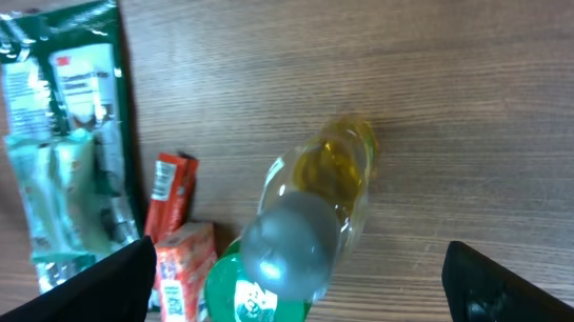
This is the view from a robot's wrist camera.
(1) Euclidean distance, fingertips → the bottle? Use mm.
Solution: 10 mm
